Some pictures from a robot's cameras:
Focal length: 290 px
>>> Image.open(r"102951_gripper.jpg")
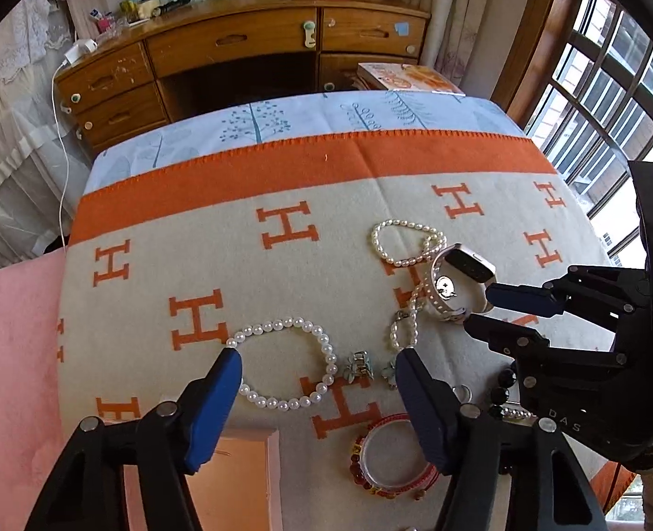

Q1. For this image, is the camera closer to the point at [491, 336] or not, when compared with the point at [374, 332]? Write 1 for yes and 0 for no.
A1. 1

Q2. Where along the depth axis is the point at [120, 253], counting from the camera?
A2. 22.0 cm.

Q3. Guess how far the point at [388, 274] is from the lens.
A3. 22.3 cm.

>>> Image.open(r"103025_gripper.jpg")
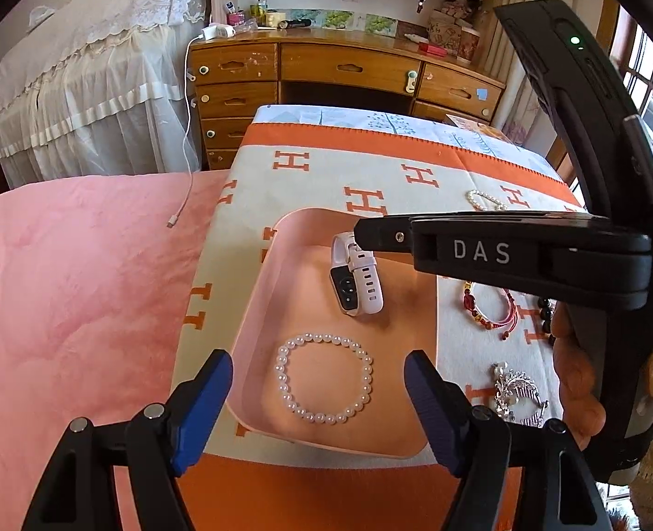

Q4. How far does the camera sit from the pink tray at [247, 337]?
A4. 18.4 cm.

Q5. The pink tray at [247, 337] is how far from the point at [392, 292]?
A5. 13.0 cm.

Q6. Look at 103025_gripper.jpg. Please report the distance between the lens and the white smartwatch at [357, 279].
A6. 20.9 cm.

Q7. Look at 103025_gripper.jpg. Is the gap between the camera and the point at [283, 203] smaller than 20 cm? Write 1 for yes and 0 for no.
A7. 0

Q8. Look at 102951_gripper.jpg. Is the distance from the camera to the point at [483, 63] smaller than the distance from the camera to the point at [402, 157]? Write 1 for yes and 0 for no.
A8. 0

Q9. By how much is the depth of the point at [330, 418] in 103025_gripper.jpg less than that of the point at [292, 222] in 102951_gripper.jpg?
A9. 6.2 cm.

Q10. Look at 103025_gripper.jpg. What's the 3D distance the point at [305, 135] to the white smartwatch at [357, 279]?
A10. 28.9 cm.

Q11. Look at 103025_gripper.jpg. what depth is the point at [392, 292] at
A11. 24.7 cm.

